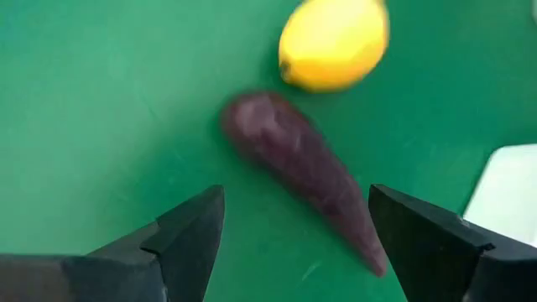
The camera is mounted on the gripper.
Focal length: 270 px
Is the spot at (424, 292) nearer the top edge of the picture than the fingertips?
No.
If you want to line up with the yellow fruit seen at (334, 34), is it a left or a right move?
The answer is right.
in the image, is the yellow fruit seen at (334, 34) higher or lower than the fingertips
The yellow fruit seen at (334, 34) is higher in the image.
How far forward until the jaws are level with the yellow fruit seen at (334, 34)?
5.7 centimeters.
